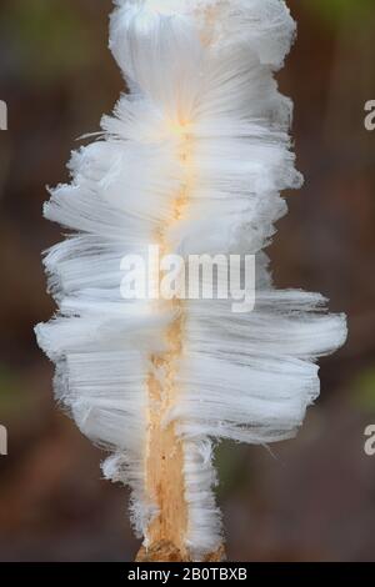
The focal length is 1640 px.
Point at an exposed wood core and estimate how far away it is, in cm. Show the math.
Location: (161, 405)
Edges: (180, 128), (180, 558)
Span in the image = 558 − 128 = 430 px
True span ≈ 12.0 cm
Distance = focal length × true span ÷ span in the image = 1640 × 12.0 ÷ 430 = 45.8 cm
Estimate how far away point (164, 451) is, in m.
0.46
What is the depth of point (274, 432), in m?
0.46
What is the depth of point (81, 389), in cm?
46.1
